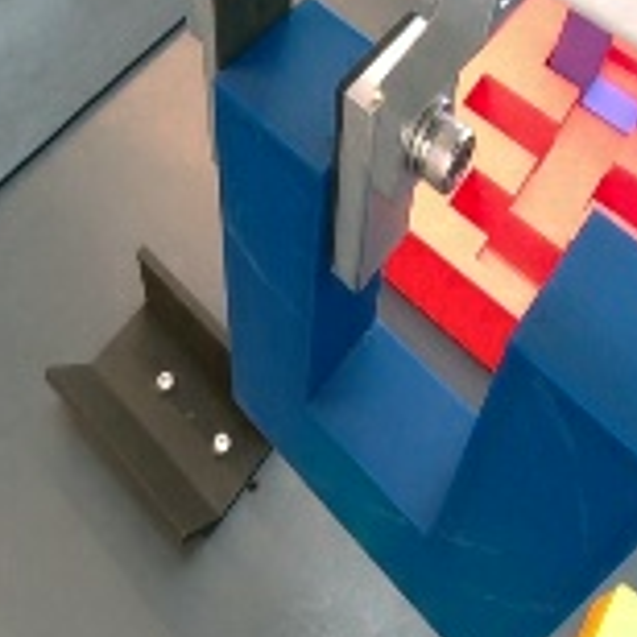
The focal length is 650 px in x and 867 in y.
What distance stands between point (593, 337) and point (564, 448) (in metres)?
0.01

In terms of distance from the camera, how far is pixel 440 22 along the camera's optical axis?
10.1 cm

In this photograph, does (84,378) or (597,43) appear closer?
(84,378)

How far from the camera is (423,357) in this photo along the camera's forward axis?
0.45 metres

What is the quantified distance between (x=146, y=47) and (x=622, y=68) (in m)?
0.39

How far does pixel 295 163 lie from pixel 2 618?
0.33 metres

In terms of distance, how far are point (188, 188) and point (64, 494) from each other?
19.8 centimetres

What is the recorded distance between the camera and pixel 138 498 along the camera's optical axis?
39.1 cm

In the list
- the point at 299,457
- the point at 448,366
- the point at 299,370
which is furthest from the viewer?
the point at 448,366

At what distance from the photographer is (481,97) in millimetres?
499

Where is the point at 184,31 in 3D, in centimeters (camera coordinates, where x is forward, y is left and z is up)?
(56.7, 12.0, 19.2)

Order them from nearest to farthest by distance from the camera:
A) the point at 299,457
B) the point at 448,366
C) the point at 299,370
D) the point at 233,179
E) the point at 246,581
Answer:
the point at 233,179 → the point at 299,370 → the point at 299,457 → the point at 246,581 → the point at 448,366

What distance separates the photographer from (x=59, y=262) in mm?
458

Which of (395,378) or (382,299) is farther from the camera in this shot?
(382,299)

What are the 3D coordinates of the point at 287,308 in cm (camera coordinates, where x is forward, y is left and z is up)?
(15.4, 0.8, 0.2)

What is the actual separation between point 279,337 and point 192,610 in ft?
0.80

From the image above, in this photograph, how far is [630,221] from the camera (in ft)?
1.56

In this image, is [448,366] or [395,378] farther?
[448,366]

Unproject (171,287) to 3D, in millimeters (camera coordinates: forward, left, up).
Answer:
(398, 92, 14)

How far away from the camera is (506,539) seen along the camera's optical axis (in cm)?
13.2

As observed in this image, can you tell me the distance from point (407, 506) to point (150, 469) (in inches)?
9.58

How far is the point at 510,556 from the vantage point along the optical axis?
0.13 metres

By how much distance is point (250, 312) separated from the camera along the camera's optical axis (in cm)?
16.9
